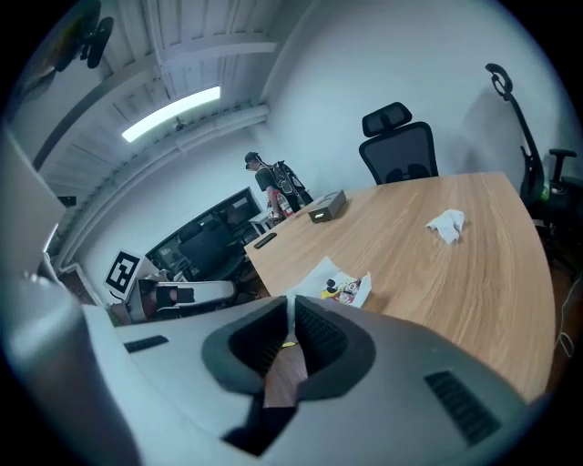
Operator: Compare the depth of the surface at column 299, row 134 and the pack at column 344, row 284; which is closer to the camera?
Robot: the pack at column 344, row 284
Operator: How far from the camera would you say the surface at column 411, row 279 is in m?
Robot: approximately 0.19 m
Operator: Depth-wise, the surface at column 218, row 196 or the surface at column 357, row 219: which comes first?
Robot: the surface at column 357, row 219
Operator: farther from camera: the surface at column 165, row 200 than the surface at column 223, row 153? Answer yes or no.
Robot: no
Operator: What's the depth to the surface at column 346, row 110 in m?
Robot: approximately 1.14 m
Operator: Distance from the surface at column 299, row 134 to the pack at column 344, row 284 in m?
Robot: approximately 2.32 m
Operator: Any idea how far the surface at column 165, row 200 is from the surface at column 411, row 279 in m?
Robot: approximately 3.32 m
